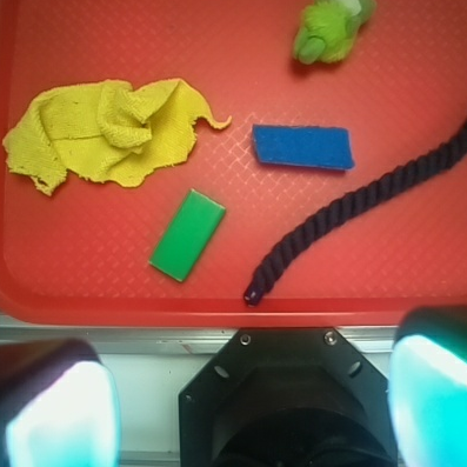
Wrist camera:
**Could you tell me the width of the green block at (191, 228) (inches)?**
The width of the green block at (191, 228) is 1.1 inches.

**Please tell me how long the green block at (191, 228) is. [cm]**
In real life, the green block at (191, 228) is about 5.9 centimeters long.

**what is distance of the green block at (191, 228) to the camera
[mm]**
The z-distance from the camera to the green block at (191, 228) is 271 millimeters.

